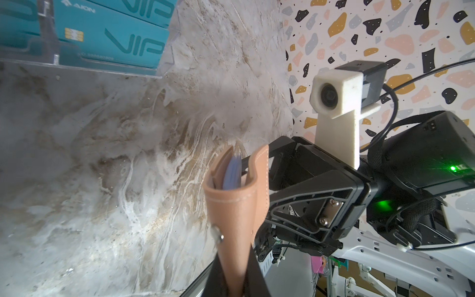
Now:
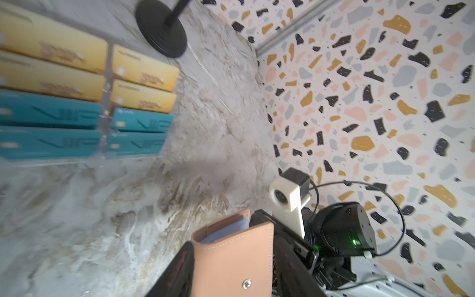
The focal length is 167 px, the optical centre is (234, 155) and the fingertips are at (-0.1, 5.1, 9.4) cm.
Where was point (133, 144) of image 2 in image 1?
[110, 39]
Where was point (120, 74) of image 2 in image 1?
out of view
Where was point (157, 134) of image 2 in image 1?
[152, 27]
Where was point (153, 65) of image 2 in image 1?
out of view
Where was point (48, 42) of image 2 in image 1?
out of view
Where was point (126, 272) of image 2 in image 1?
[126, 238]
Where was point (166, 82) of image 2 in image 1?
out of view
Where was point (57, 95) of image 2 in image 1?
out of view
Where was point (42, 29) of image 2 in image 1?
out of view
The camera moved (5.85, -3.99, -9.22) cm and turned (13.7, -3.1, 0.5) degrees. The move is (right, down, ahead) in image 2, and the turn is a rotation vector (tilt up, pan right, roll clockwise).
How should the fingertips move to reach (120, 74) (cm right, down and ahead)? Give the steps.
Same point in image 1: out of view, so can't triangulate
Depth ≈ 21.3 cm
Right of the camera ≈ -14.5 cm
Down from the camera ≈ -9.7 cm
Offset = (right, down, depth) - fingertips = (-14.5, -9.7, 21.3) - (-0.1, 5.1, 9.4) = (-14.4, -14.8, 11.9) cm
Would closing now pinch that exact spot? no
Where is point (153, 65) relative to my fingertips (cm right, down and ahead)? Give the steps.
Same point in image 1: out of view, so can't triangulate
Depth ≈ 23.0 cm
Right of the camera ≈ -11.1 cm
Down from the camera ≈ -11.7 cm
Offset = (right, down, depth) - fingertips = (-11.1, -11.7, 23.0) - (-0.1, 5.1, 9.4) = (-11.0, -16.8, 13.6) cm
Would closing now pinch that exact spot? no
